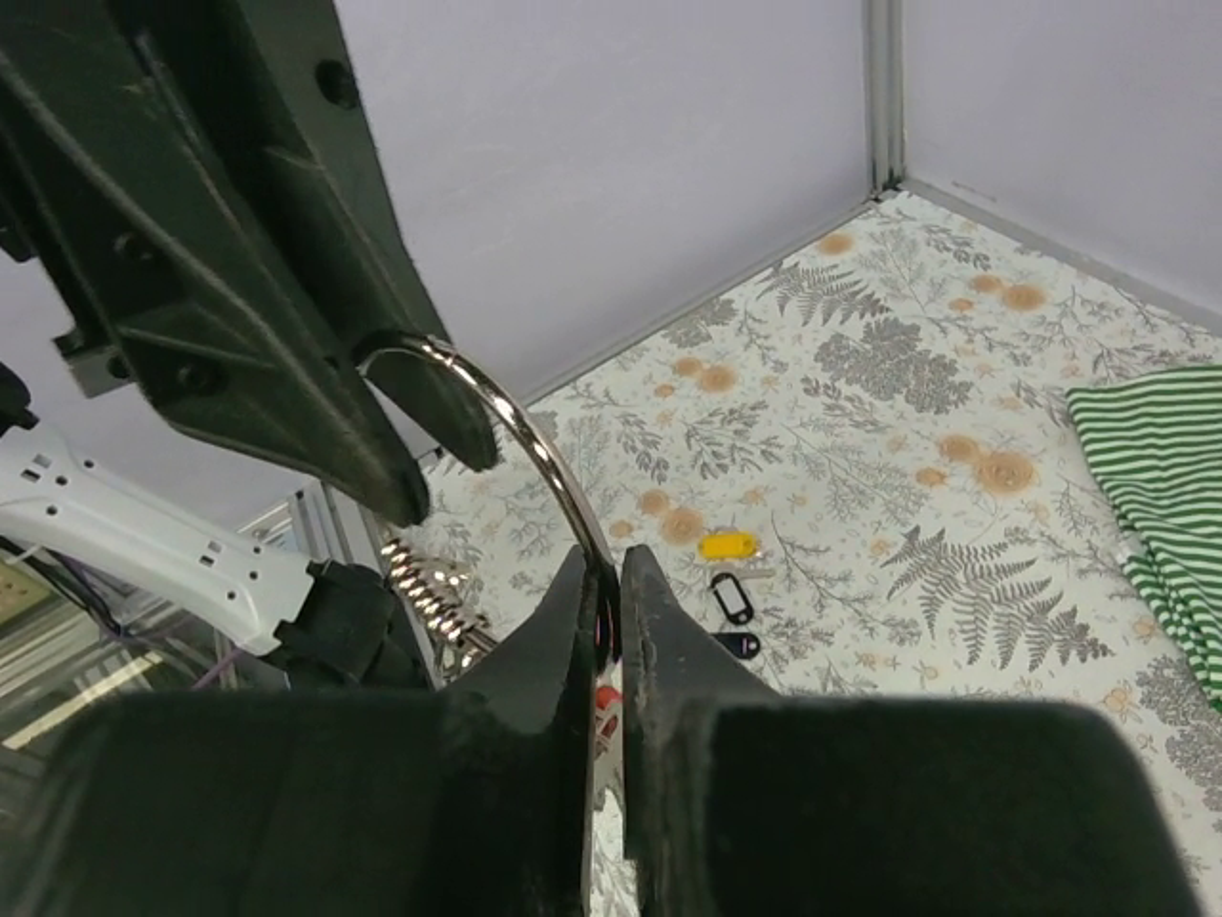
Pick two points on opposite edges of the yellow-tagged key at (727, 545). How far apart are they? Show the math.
True size ~ 4.7 cm
Endpoints: (699, 545), (757, 545)
Size in pixels = 757 - 699 = 58 px
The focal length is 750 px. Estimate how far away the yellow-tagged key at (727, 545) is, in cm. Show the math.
Depth = focal length * true size / size in pixels = 750 * 4.7 / 58 = 60.8 cm
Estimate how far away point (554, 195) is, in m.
0.76
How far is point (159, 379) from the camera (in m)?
0.16
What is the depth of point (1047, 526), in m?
0.56
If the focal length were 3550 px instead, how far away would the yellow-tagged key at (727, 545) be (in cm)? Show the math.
Depth = focal length * true size / size in pixels = 3550 * 4.7 / 58 = 287.7 cm
